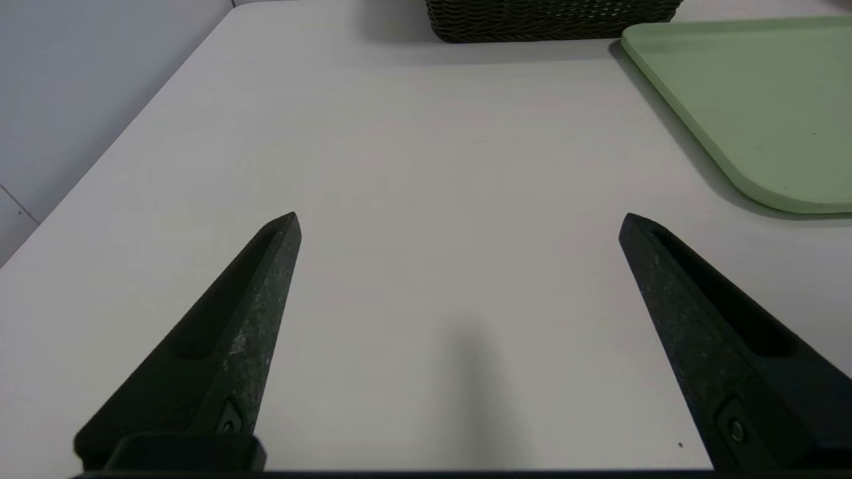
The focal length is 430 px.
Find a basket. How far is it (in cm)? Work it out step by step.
Pixel: (468, 20)
Endpoints: (430, 21), (665, 21)
Size in pixels = 665 - 430 = 235 px
Physical size: about 22.5 cm
Depth = focal length * physical size / size in pixels = 430 * 22.5 / 235 = 41.2 cm
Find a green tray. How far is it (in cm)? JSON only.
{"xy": [749, 77], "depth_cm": 34.8}
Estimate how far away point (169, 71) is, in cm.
42.8
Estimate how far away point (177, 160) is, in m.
0.311
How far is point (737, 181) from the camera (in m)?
0.252
